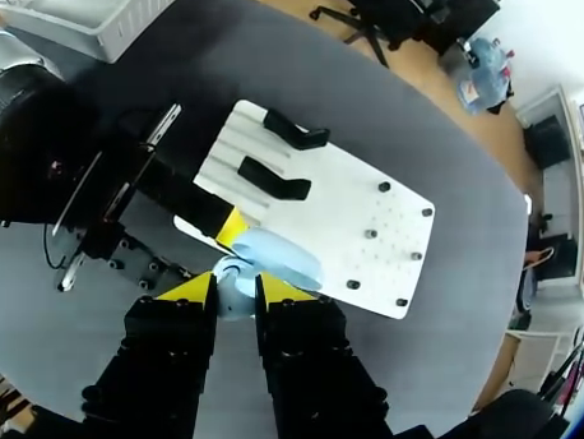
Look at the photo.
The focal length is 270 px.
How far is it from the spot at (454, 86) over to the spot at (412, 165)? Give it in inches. 72.6
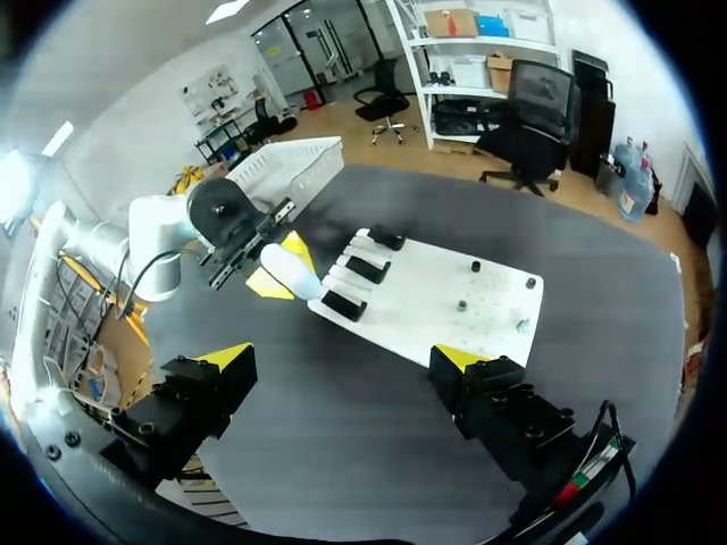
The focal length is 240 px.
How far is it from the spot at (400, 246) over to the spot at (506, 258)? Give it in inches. 6.1
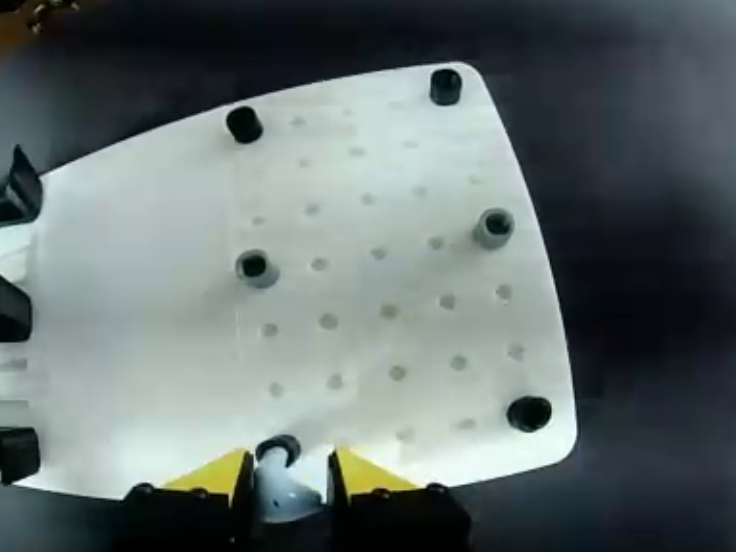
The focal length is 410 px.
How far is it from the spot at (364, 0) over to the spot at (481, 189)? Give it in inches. 5.0
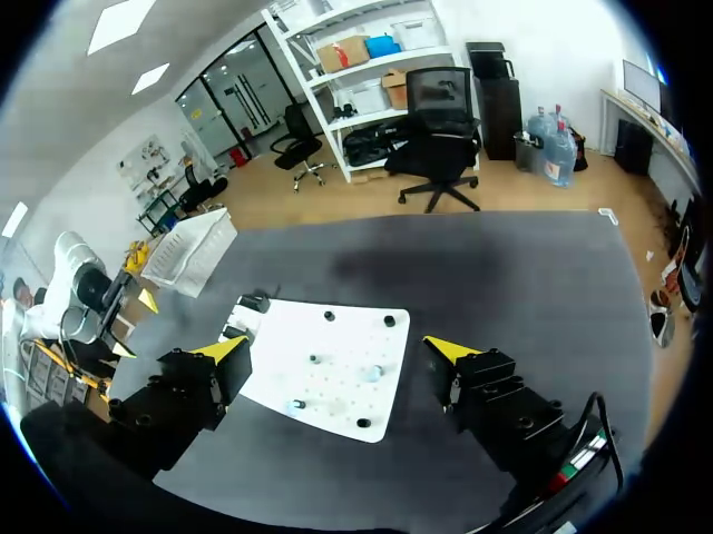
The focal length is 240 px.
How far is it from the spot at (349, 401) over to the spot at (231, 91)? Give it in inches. 189.3
